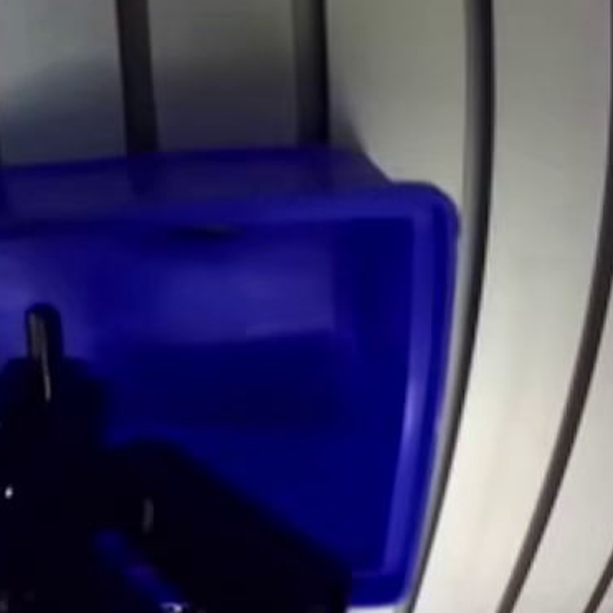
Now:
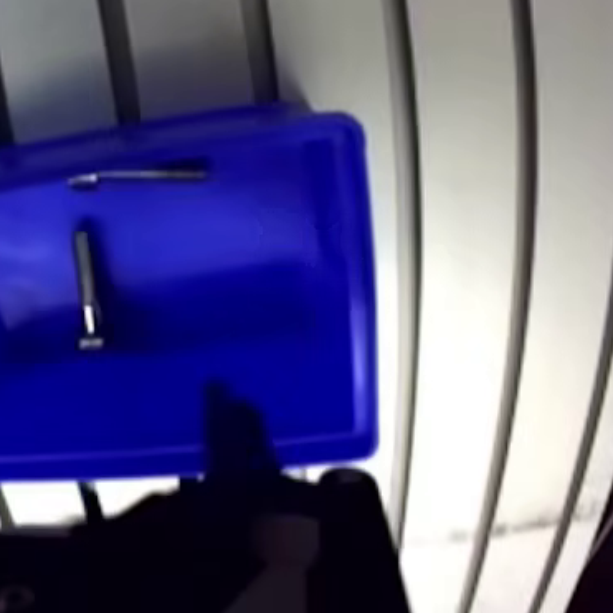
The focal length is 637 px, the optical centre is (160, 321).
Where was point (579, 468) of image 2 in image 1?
[602, 580]
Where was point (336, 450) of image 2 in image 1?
[353, 592]
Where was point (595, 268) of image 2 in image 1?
out of view
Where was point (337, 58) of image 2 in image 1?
[406, 100]
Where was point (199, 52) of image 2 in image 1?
[235, 73]
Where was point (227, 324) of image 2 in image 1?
[235, 406]
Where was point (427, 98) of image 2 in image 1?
[506, 160]
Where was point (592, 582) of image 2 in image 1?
out of view
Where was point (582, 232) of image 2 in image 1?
out of view
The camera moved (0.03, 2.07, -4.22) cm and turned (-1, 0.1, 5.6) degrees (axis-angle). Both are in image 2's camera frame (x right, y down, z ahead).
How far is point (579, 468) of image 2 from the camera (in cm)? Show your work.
Same point in image 1: (602, 580)
Lens distortion: too large to triangulate
Depth by eye ≈ 26.8 cm
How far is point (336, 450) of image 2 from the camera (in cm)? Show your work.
Same point in image 1: (353, 592)
Lens distortion: too large to triangulate
Depth by eye ≈ 18.6 cm
